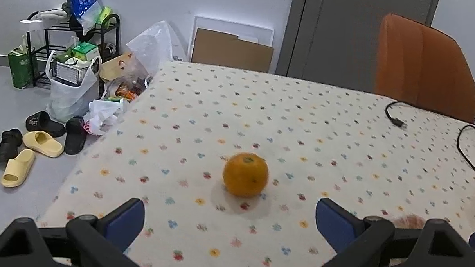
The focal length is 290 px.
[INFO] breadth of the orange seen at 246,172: 3.8 centimetres
